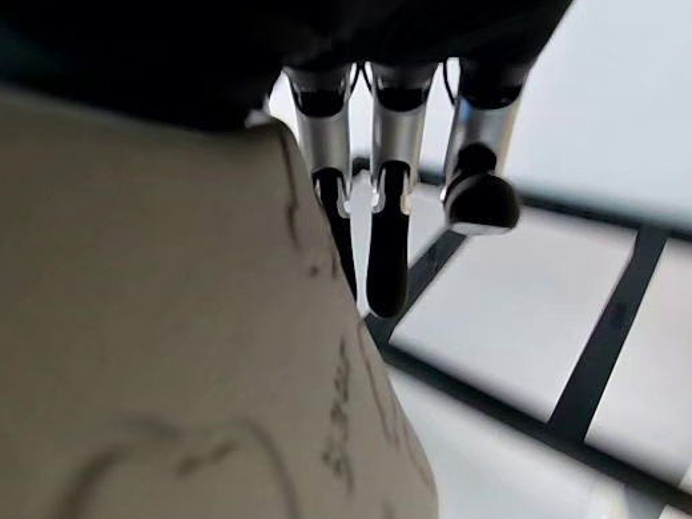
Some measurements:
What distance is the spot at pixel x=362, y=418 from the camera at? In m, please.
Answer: roughly 0.080 m
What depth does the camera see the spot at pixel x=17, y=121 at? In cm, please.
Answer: roughly 4.0 cm
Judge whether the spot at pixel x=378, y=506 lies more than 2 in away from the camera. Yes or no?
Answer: yes
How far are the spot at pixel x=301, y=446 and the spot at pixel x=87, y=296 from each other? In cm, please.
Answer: roughly 4.0 cm
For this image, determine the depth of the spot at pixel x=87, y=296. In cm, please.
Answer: roughly 4.2 cm
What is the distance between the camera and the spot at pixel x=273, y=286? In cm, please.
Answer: roughly 6.2 cm
